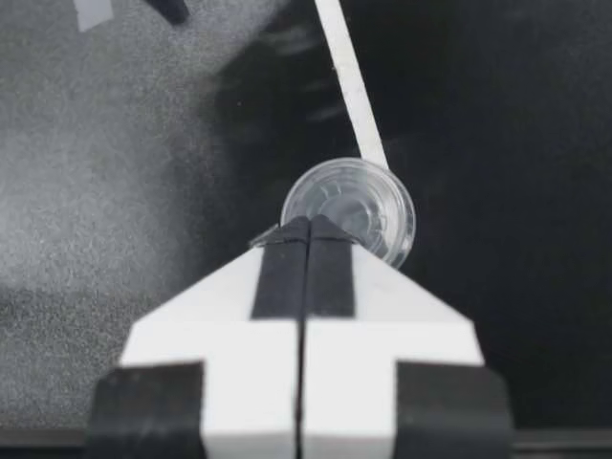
### Which is the closer of the two, the spot at pixel (103,365) or the spot at pixel (518,278)? Use a full sentence.
Of the spot at pixel (518,278) and the spot at pixel (103,365), the one nearer the lens is the spot at pixel (518,278).

### Please tell me the depth of the spot at pixel (430,116) as seen from the camera. Round it. Use a full sentence.
The photo places the spot at pixel (430,116) at a depth of 24 centimeters.

### In this picture, how far from the camera is the spot at pixel (470,65)? Round it. Use a full sentence.
The z-distance from the camera to the spot at pixel (470,65) is 24 centimeters.

### What distance separates the spot at pixel (172,202) from the camera? Round it. Use a full sentence.
In camera coordinates, the spot at pixel (172,202) has a depth of 26 centimeters.

### What depth would a depth sensor at the camera report for the spot at pixel (557,173)? Round it. Use a full sentence.
In camera coordinates, the spot at pixel (557,173) has a depth of 22 centimeters.

### Please report the distance between the lens and the spot at pixel (77,267). Round it. Use a full sentence.
Seen from the camera, the spot at pixel (77,267) lies at a depth of 27 centimeters.

### Estimate how far the spot at pixel (470,65) lies from the spot at pixel (172,202) in the physical scene. Round it. Use a full sentence.
From the spot at pixel (172,202) to the spot at pixel (470,65) it is 13 centimeters.

### For the log: distance between the spot at pixel (557,173) and the spot at pixel (77,267)? Round it. Use a full sentence.
The distance from the spot at pixel (557,173) to the spot at pixel (77,267) is 20 centimeters.

